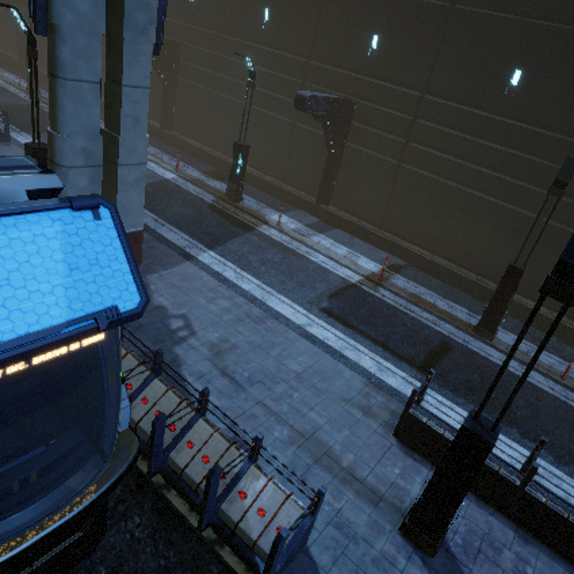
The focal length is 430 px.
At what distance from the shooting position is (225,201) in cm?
1841

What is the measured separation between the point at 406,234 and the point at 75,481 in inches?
650

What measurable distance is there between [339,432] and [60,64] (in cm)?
901

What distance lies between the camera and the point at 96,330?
437 centimetres

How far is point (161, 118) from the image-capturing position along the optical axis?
26034 mm

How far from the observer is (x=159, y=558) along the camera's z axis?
265 inches

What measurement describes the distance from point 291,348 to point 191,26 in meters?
21.0

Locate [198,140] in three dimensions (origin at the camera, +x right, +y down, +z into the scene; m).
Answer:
(-5.15, -8.78, 25.88)

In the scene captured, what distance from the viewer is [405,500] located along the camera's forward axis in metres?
7.62

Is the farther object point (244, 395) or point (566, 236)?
point (566, 236)

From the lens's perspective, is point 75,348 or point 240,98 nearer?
point 75,348

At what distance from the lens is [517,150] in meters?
15.2

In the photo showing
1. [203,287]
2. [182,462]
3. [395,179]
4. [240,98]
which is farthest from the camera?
[240,98]

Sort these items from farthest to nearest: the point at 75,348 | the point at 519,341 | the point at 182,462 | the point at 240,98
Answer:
the point at 240,98 → the point at 182,462 → the point at 519,341 → the point at 75,348

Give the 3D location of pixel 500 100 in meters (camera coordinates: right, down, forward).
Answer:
(7.90, -6.88, 15.10)

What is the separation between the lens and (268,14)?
2025 centimetres

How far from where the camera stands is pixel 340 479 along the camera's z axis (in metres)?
7.74

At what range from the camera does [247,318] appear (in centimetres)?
1136

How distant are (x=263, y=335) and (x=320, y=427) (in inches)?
118

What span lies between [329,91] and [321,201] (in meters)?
4.96

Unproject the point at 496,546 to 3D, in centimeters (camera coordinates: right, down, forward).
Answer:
(353, 432, 718)

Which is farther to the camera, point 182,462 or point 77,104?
point 77,104

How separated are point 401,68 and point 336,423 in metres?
14.8
